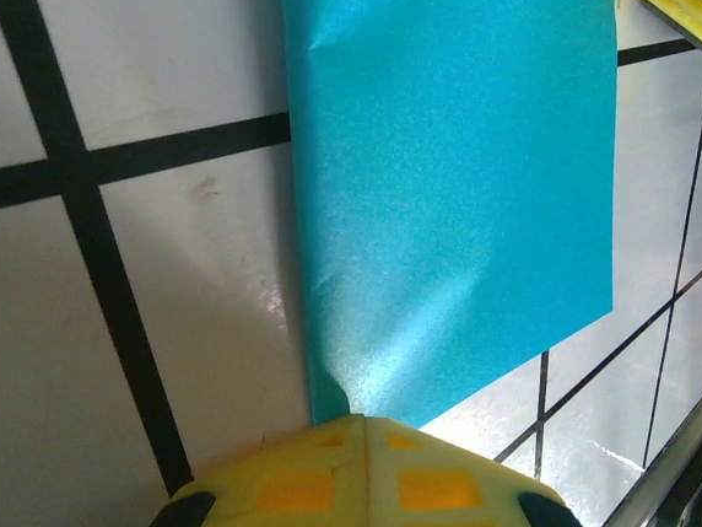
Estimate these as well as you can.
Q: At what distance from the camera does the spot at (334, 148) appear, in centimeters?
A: 7.4cm
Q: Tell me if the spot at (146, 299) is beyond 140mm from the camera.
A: no
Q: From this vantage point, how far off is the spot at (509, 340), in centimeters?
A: 12.1cm
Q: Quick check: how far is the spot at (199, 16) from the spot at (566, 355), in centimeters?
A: 13.6cm
